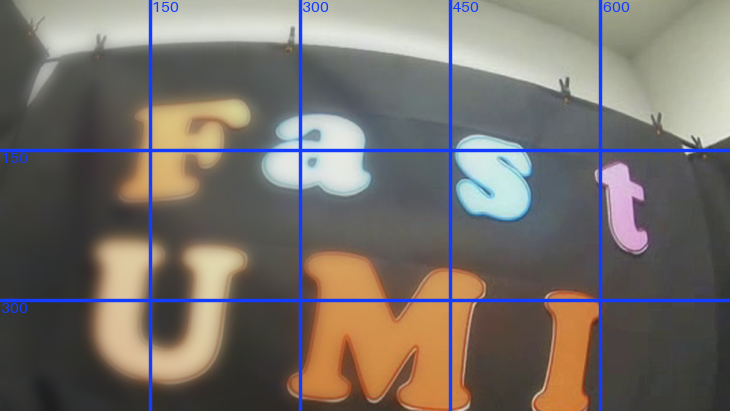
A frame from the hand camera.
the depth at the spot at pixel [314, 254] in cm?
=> 84.0 centimetres.
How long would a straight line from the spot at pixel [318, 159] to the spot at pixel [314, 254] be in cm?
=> 24.2 centimetres.
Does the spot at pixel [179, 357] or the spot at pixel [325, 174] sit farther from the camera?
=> The spot at pixel [325, 174].
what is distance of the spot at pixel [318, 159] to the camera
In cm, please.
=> 93.5 centimetres.
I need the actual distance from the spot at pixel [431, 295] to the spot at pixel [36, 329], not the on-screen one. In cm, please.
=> 82.5 centimetres.
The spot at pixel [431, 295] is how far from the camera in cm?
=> 84.1 centimetres.
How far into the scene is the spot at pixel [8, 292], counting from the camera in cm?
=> 66.6 centimetres.
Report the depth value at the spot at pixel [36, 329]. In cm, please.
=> 67.7 centimetres.
